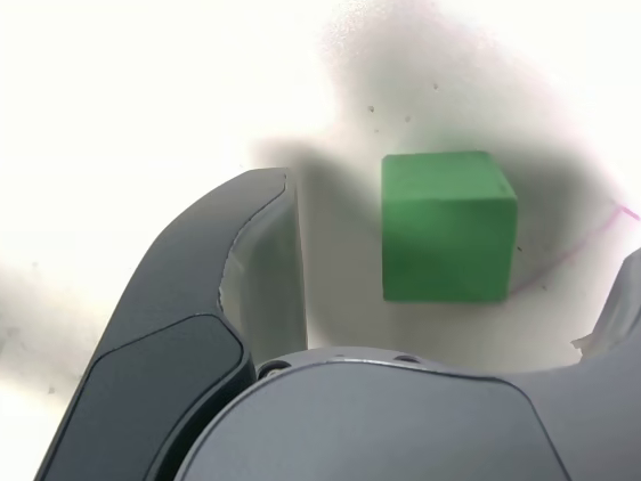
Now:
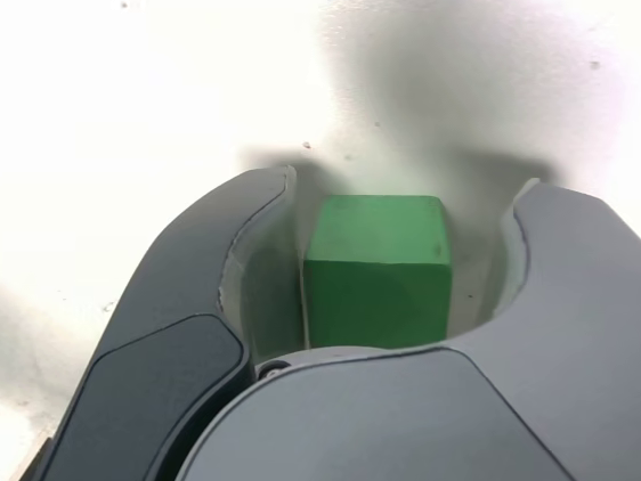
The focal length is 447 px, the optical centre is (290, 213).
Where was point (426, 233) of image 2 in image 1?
[490, 180]
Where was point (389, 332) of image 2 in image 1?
[461, 268]
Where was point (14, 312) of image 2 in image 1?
[77, 285]
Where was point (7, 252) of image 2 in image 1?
[77, 224]
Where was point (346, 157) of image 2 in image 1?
[409, 120]
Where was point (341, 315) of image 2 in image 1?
[418, 253]
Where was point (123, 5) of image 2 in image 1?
out of view
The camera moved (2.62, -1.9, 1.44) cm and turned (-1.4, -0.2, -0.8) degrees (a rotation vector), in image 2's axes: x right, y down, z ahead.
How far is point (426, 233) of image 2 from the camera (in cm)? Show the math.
Same point in image 1: (490, 180)
Lens distortion: small
Corrected for the turn = (490, 180) rotated by (1.4, 0.2, 0.8) degrees = (493, 172)
Disparity in x = 493 - 426 = 67 px
Pixels from centre = 493 - 290 = 203 px
Depth = (focal length · move right - pixels from centre · move ahead) / disparity = (447 · 2.62 - 203 · 1.44) / 67 = (1171.14 - 292.32) / 67 = 878.82 / 67 = 13.1 cm
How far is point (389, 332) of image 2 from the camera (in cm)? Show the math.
Same point in image 1: (461, 268)
Lens distortion: small
Corrected for the turn = (461, 268) rotated by (1.4, 0.2, 0.8) degrees = (462, 259)
Disparity in x = 462 - 389 = 73 px
Pixels from centre = 462 - 290 = 172 px
Depth = (focal length · move right - pixels from centre · move ahead) / disparity = (447 · 2.62 - 172 · 1.44) / 73 = (1171.14 - 247.68) / 73 = 923.46 / 73 = 12.7 cm
